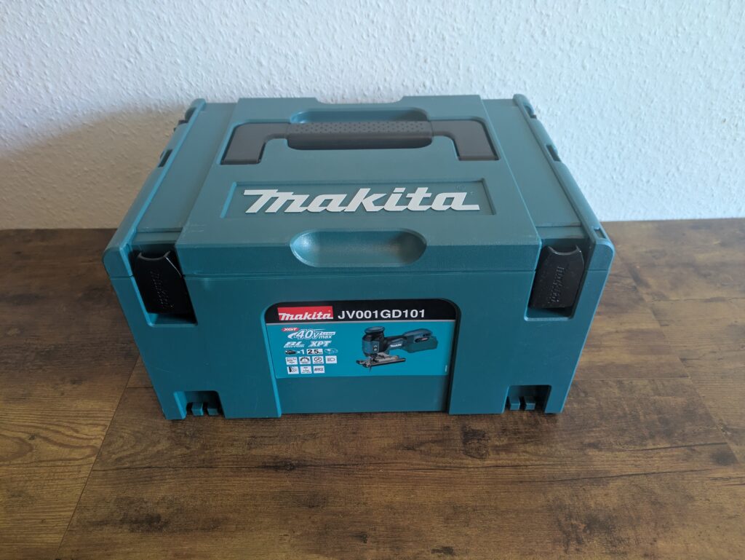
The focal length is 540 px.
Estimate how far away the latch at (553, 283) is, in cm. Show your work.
Opposite edges: (573, 245), (559, 311)
Physical span ≈ 5.5 cm
Span in pixels = √((573 - 559)² + (311 - 245)²) = 67 px
Depth = focal length · physical span / span in pixels = 540 · 5.5 / 67 = 44.3 cm
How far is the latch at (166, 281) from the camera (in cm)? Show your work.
Opposite edges: (132, 252), (193, 322)
Physical span ≈ 7.6 cm
Span in pixels = √((193 - 132)² + (322 - 252)²) = 93 px
Depth = focal length · physical span / span in pixels = 540 · 7.6 / 93 = 44.1 cm
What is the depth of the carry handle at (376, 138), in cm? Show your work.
Opposite edges: (228, 144), (491, 138)
Physical span ≈ 26.8 cm
Span in pixels = √((491 - 228)² + (144 - 138)²) = 263 px
Depth = focal length · physical span / span in pixels = 540 · 26.8 / 263 = 55.0 cm
